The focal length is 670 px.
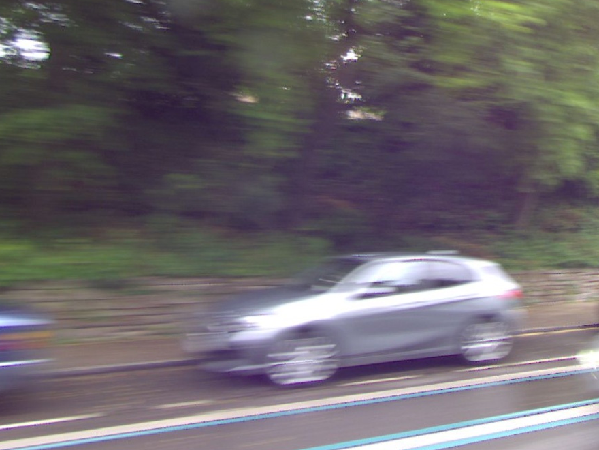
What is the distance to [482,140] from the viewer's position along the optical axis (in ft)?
41.7

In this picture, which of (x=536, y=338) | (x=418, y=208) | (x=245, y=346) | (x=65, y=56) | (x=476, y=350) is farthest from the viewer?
(x=418, y=208)

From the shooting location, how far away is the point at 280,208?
50.0ft

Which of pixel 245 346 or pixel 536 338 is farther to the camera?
pixel 536 338

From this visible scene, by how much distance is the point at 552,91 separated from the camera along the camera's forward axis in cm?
967

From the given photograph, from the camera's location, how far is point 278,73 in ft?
30.6

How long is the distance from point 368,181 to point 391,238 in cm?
345

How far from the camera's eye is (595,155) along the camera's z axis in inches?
737

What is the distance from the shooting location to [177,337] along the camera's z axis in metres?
10.4

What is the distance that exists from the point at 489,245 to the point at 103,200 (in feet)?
28.8

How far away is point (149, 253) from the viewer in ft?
36.2

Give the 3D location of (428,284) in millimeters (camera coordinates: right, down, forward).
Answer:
(1665, 738, 8456)

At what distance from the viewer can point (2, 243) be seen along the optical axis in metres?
10.3

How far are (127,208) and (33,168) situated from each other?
2.10 m

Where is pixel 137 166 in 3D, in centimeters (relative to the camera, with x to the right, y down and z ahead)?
(-321, -113, 1417)

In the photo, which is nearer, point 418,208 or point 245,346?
point 245,346

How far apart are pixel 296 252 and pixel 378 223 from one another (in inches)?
153

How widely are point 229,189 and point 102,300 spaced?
6.05 metres

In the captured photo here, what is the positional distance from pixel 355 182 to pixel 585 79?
8.38m

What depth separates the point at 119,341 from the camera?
10.2m

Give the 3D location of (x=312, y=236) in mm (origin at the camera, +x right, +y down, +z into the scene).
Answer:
(304, 250, 14365)

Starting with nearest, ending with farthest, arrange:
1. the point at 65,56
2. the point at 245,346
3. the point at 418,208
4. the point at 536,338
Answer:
the point at 245,346 → the point at 536,338 → the point at 65,56 → the point at 418,208

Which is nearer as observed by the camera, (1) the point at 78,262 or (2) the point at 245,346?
(2) the point at 245,346
